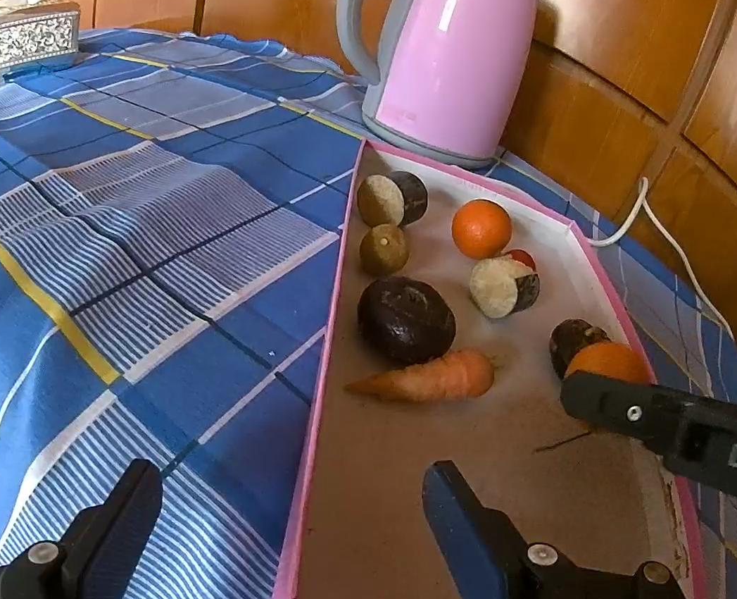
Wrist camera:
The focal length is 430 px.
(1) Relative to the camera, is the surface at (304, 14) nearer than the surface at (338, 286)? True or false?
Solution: false
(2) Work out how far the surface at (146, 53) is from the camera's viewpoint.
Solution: approx. 49.9 centimeters
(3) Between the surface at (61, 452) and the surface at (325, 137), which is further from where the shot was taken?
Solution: the surface at (325, 137)
